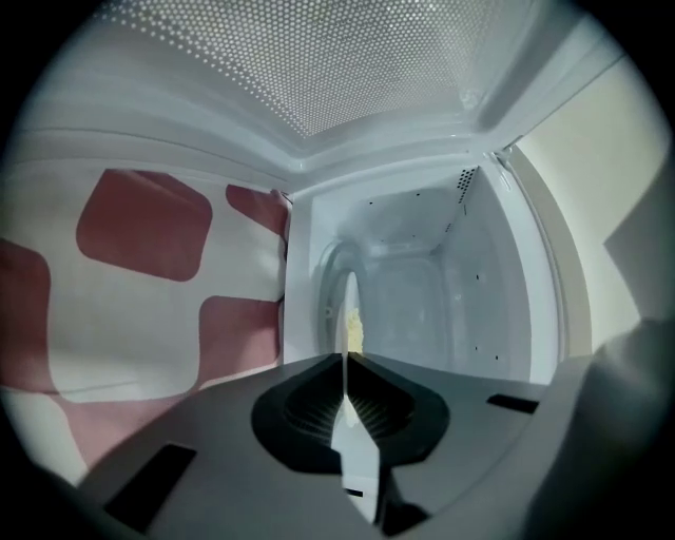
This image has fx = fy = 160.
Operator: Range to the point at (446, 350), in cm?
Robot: 28.9 centimeters.
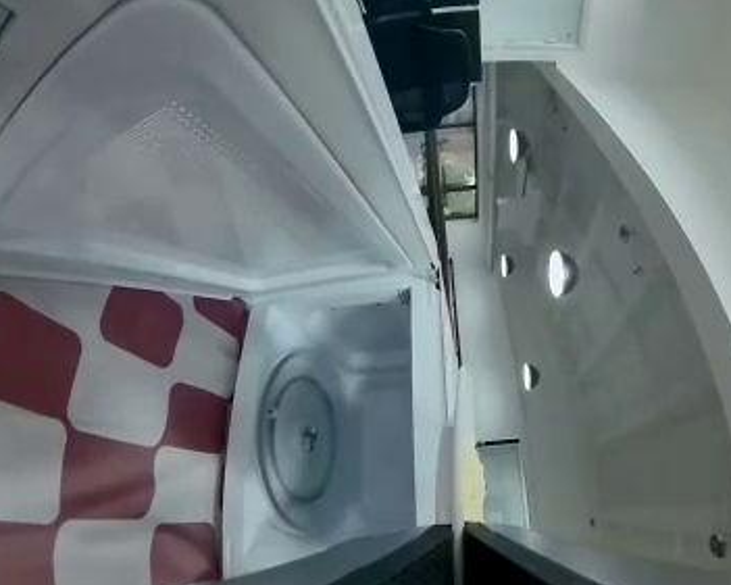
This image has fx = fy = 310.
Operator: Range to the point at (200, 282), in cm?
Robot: 28.9 centimeters.
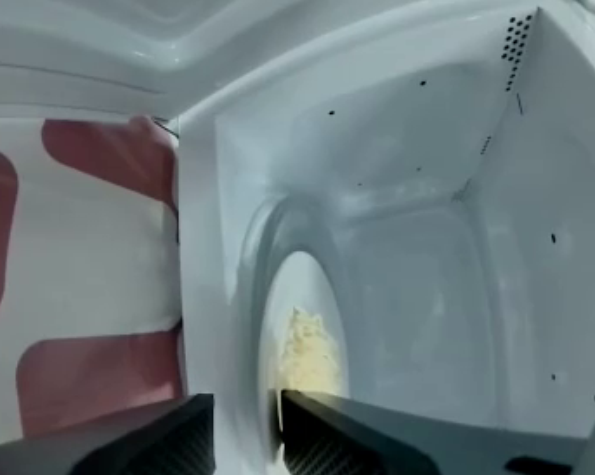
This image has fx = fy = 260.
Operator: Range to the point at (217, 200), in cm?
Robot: 11.8 centimeters.
